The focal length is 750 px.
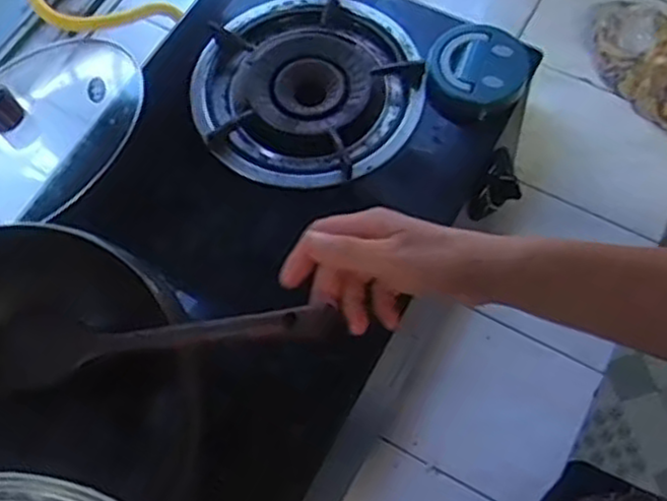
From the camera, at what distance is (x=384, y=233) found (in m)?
0.439

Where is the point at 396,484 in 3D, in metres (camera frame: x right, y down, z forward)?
(0.055, 0.203, 0.652)

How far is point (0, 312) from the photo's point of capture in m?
0.589

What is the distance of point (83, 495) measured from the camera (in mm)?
326

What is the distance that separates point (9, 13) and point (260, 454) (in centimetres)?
61.2

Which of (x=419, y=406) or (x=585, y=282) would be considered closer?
(x=585, y=282)

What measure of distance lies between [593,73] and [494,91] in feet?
0.558

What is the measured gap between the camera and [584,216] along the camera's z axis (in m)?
0.741

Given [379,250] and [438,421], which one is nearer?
[379,250]

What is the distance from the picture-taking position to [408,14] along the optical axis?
75.6cm

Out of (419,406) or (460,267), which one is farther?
(419,406)

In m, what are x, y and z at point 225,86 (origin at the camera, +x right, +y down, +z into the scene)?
(-0.108, -0.164, 0.746)

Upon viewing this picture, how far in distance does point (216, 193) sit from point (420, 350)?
23.6cm

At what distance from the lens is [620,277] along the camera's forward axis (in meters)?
0.427

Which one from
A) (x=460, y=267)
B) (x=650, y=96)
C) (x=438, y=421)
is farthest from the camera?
(x=650, y=96)

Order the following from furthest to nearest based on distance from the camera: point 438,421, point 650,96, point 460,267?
point 650,96 > point 438,421 > point 460,267

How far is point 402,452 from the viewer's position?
66.3 cm

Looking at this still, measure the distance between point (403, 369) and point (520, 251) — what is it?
0.273 meters

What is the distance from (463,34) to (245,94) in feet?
0.730

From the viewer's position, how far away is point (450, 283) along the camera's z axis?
16.96 inches

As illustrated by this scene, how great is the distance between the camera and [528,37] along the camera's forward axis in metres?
0.817

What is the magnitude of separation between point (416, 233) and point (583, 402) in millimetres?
319

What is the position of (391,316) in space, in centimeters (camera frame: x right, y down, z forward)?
(3.8, 4.3, 49.3)
